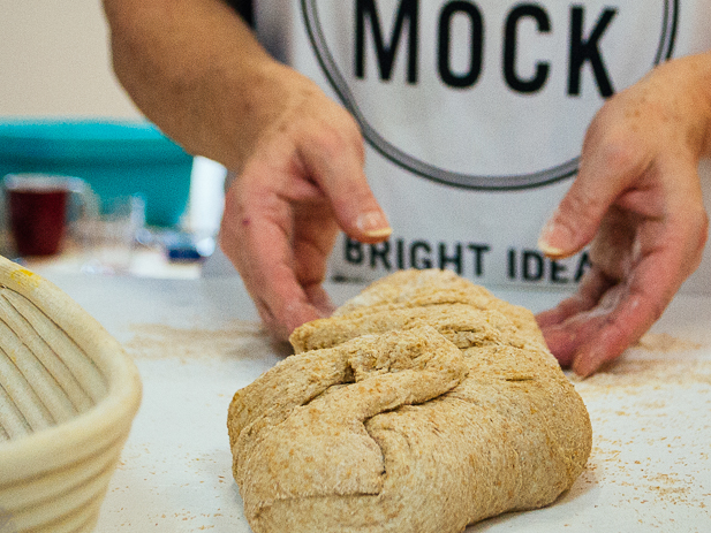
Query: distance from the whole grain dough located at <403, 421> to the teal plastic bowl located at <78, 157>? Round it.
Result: 101 cm
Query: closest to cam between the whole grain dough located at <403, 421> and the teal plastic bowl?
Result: The whole grain dough
